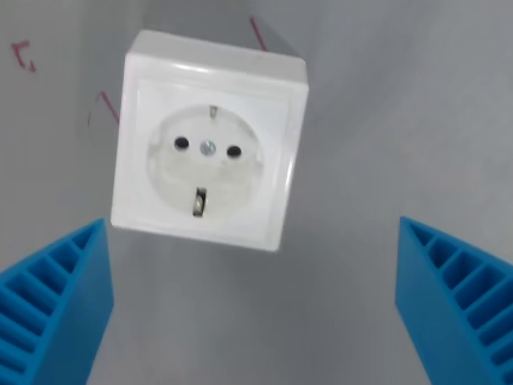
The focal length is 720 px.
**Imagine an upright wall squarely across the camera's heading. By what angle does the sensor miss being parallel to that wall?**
70 degrees.

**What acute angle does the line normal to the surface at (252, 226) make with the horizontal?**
88 degrees.

